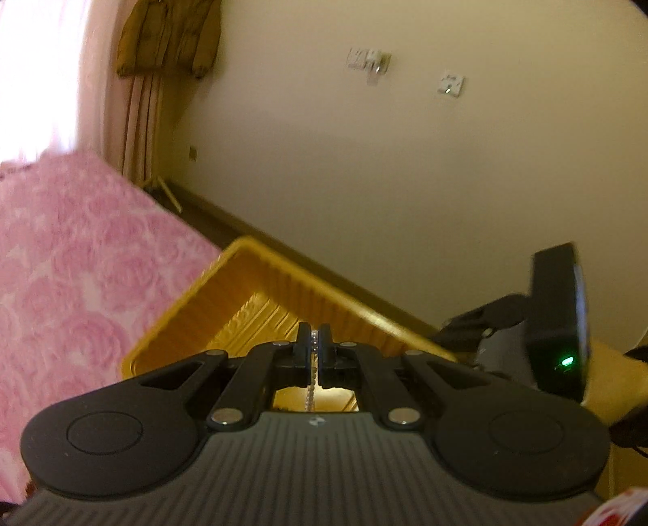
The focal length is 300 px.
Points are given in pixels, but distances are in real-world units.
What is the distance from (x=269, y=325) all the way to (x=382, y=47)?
1126mm

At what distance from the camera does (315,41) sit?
1084 mm

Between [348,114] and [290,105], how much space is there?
29.9 cm

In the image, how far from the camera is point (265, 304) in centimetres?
35.4

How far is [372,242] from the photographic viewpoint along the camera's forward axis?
4.256 ft

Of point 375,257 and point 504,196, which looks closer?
point 504,196

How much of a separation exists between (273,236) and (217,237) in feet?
1.04

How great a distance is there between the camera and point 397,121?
3.437 ft

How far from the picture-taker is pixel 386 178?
1.16 m

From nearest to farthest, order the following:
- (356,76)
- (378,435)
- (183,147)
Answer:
(378,435) < (356,76) < (183,147)

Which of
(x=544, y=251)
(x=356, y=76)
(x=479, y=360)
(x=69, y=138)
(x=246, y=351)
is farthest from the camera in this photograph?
(x=69, y=138)

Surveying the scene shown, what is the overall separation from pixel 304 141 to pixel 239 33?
0.76m

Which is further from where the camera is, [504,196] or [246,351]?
[504,196]

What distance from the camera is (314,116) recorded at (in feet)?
4.03

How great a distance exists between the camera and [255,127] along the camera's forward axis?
142.3cm

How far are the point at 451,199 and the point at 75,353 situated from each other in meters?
1.17

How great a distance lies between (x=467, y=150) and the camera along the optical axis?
945 mm

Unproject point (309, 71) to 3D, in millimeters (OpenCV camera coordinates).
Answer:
(-27, -806, 1158)

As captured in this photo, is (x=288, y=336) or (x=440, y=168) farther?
(x=440, y=168)

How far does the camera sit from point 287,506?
1.39 inches

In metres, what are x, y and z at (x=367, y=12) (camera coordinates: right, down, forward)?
(0.211, -0.981, 0.916)

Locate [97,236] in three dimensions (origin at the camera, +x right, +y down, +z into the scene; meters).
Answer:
(-0.431, -0.036, 0.484)

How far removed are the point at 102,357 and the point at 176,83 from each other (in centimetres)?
180.7
